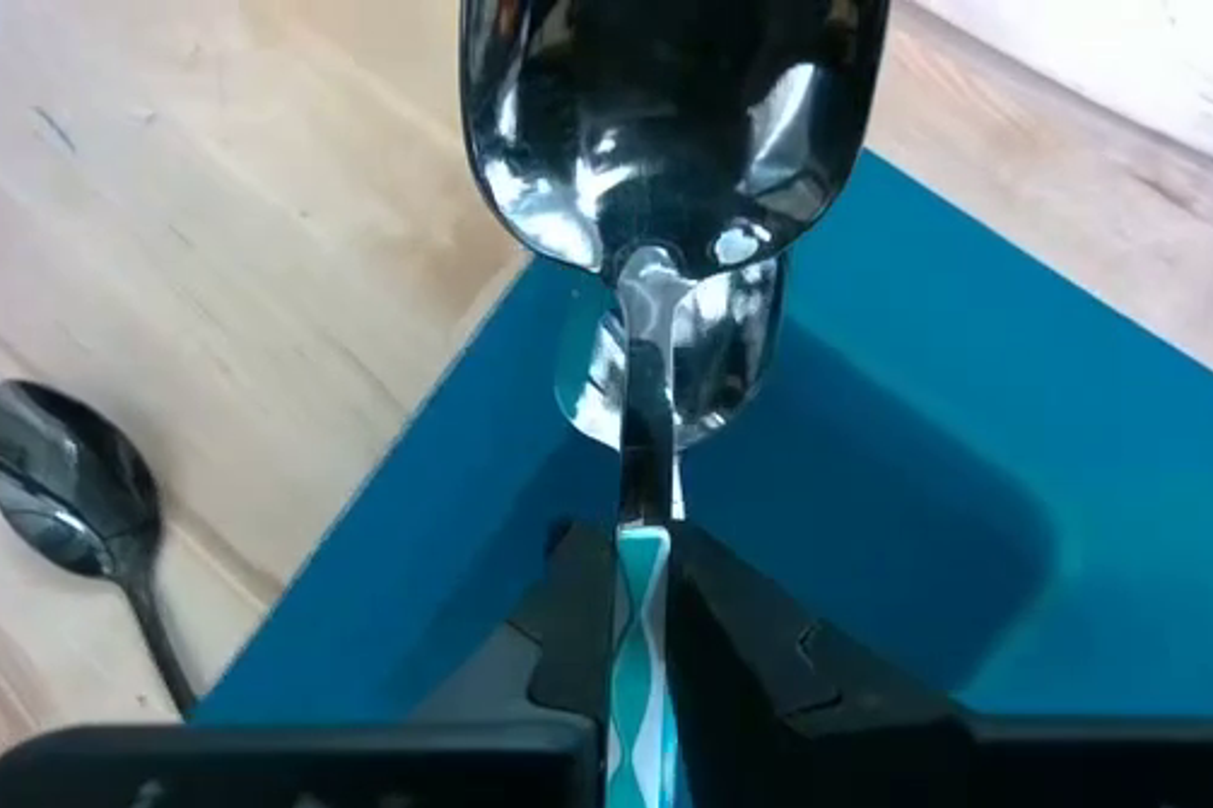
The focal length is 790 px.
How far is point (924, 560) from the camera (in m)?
0.17
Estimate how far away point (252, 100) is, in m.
0.21
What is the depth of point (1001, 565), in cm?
17.2
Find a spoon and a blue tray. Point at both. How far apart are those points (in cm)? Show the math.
Spoon: at (63, 469), depth ≈ 18.3 cm
Blue tray: at (1045, 510), depth ≈ 17.0 cm
Difference across the image ≈ 22.3 cm
Depth difference = 18.3 − 17.0 = 1.3 cm
Distance = √(difference across the image² + depth difference²) = √(22.3² + 1.3²) = 22.3 cm
